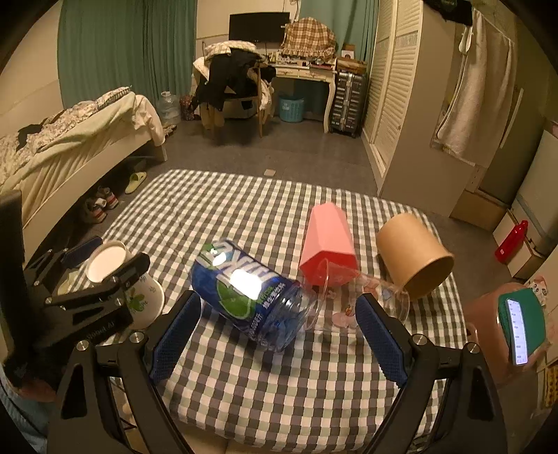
The z-distance from the camera to the surface at [171, 317] is 0.08 meters.
The z-distance from the camera to the surface at [239, 107] is 2.04 meters.
The z-distance from the camera to the surface at [283, 110] is 2.19 meters.
The z-distance from the camera to the surface at [366, 110] is 1.96 meters.
The z-distance from the camera to the surface at [416, 151] is 0.98 meters.
The z-distance from the camera to the surface at [156, 149] is 1.41 meters.
The z-distance from the camera to the surface at [269, 343] is 0.16 meters.
